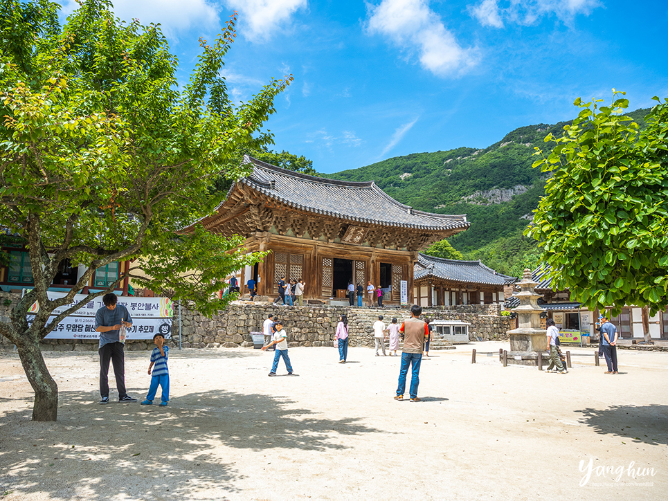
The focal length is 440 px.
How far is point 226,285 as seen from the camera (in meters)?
6.38

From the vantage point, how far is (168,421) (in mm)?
5569

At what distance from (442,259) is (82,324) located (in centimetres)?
3161

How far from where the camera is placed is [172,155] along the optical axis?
4932 millimetres

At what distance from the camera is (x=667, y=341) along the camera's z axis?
2183cm

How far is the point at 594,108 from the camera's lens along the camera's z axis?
547 centimetres

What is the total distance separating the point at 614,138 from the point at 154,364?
22.8 ft

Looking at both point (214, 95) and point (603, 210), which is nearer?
point (603, 210)

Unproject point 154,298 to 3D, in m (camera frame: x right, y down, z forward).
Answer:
(-5.96, 1.59, 14.57)

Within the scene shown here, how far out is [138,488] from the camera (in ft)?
11.4

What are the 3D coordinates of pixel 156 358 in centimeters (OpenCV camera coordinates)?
(-262, 160, 649)

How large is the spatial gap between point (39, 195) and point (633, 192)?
6661mm

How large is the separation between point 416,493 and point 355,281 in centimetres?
1892

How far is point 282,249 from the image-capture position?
2014 cm

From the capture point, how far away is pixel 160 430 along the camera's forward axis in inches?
203

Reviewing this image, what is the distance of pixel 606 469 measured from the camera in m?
4.30

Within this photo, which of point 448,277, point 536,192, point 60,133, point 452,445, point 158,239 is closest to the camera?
point 60,133

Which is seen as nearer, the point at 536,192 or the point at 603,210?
the point at 603,210

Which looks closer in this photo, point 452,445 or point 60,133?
point 60,133

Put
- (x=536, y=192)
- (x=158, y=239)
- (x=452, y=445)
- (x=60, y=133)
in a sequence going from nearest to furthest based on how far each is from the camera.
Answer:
(x=60, y=133) < (x=452, y=445) < (x=158, y=239) < (x=536, y=192)

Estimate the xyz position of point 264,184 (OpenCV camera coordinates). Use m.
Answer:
(-2.87, -2.72, 18.09)

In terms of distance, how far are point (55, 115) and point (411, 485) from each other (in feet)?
14.8

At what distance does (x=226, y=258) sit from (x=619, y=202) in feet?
16.5
